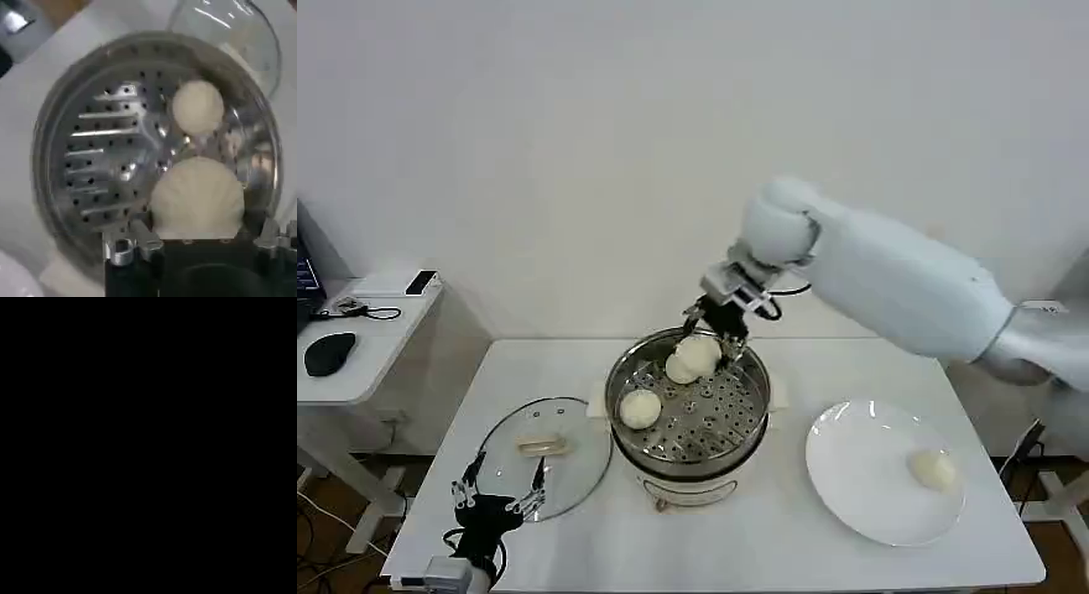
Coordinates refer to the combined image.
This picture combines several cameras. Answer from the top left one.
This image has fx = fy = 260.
Say whether the steamer at pixel column 65, row 114 is located less than 20 centimetres from the camera that shot this. Write 1 for yes and 0 for no.
Answer: 0
Check which of the spot at pixel column 147, row 185 and the spot at pixel column 287, row 203 is farther from the camera.
Answer: the spot at pixel column 287, row 203
Which one is closer up, the spot at pixel column 278, row 79 or the perforated tray at pixel column 101, row 157?
Answer: the perforated tray at pixel column 101, row 157
distance camera the spot at pixel column 236, row 163
(in cm) Roughly is fine. Don't use digits.
Answer: thirty-nine centimetres
